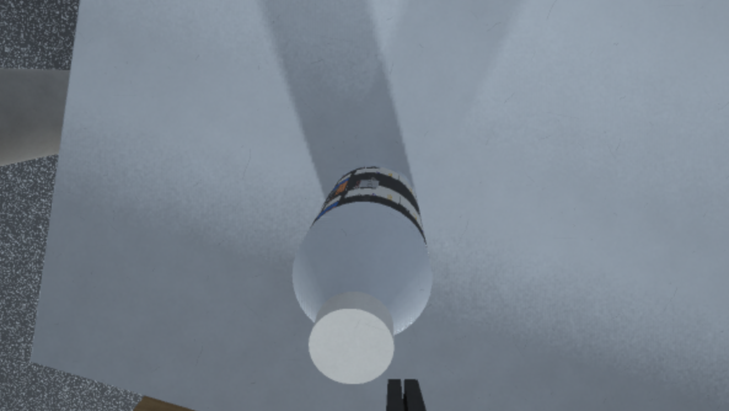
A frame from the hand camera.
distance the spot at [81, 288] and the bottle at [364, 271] Looks like 29.9 cm.
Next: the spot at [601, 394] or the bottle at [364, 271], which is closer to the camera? The bottle at [364, 271] sits closer.
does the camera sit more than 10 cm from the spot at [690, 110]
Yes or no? Yes.
